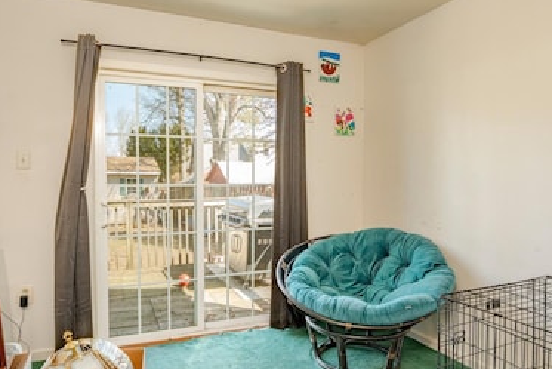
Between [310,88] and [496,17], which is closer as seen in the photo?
[496,17]

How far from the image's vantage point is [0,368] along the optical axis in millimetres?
1746

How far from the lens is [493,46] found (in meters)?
2.42

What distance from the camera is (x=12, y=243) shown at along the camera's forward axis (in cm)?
244

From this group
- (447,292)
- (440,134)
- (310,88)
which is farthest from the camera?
(310,88)

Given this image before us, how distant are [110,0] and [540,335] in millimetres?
3207

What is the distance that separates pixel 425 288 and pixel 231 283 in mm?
1480

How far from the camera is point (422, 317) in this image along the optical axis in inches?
86.8

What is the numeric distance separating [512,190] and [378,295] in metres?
1.02

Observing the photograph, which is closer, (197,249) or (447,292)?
(447,292)

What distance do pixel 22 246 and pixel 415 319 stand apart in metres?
2.41

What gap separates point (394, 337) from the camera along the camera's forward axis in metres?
2.30

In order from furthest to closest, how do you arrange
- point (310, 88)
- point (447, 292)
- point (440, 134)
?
1. point (310, 88)
2. point (440, 134)
3. point (447, 292)

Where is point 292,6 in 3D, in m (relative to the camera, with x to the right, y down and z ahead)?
(0.10, -1.20, 2.72)

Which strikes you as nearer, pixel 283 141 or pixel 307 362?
pixel 307 362

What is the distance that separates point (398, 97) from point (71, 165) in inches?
94.4

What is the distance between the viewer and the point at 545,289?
2093 mm

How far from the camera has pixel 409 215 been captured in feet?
9.95

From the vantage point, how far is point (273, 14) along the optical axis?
2842mm

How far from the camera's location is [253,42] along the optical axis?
3.11 metres

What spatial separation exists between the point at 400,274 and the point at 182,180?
167cm

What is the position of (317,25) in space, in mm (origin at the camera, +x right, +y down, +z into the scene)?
(308, -1209, 3077)

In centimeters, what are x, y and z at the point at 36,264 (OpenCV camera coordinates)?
(-155, 52, 249)
